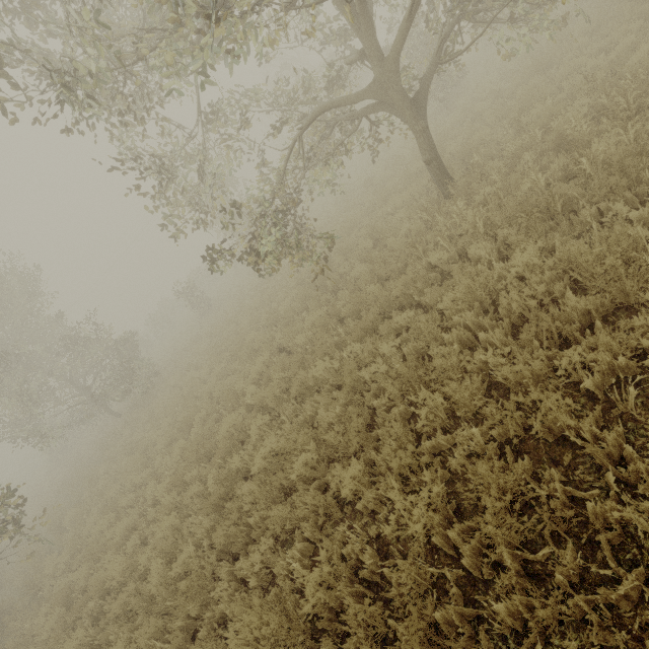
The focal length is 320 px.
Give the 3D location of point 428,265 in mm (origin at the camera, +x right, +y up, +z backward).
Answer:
(2314, 1320, -7223)

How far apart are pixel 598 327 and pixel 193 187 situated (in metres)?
10.3

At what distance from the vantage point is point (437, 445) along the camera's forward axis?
4.29 metres

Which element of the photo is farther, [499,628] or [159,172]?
[159,172]

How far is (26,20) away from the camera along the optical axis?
302 inches

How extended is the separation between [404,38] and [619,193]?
485 centimetres

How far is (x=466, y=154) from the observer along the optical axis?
909 cm

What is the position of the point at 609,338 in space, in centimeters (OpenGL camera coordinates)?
(294, -14, -334)

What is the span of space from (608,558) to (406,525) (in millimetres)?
2021

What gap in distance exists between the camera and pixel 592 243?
4793 mm

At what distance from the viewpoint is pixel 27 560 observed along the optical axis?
9078 mm

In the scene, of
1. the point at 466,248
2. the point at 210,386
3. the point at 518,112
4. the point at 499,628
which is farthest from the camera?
the point at 210,386

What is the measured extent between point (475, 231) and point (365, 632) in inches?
243

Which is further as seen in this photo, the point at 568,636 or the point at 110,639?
the point at 110,639

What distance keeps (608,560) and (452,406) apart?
79.5 inches

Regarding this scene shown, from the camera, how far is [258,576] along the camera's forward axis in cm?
490

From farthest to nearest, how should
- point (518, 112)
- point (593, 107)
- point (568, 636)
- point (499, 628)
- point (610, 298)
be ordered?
1. point (518, 112)
2. point (593, 107)
3. point (610, 298)
4. point (499, 628)
5. point (568, 636)

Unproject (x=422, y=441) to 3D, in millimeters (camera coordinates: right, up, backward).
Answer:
(1330, -1592, -4410)

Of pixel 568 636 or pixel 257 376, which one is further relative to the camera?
pixel 257 376

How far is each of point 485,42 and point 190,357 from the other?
22.2m

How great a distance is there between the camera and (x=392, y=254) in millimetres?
8523

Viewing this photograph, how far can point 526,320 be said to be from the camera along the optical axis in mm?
4719

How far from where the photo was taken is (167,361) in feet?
66.7
